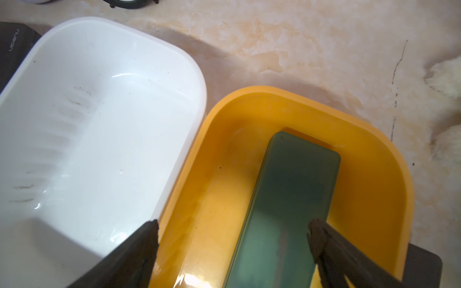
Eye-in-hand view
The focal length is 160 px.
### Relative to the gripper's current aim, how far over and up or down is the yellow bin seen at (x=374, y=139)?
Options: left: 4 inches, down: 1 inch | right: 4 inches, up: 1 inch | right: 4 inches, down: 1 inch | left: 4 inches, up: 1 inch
right: 4 inches, up: 1 inch

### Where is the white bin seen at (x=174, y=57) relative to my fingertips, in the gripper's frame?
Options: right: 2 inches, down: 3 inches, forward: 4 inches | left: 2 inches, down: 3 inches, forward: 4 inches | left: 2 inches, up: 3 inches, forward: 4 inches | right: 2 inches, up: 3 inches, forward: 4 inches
left: 2 inches, up: 3 inches, forward: 4 inches

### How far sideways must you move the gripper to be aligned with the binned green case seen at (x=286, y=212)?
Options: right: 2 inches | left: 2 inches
right: 2 inches

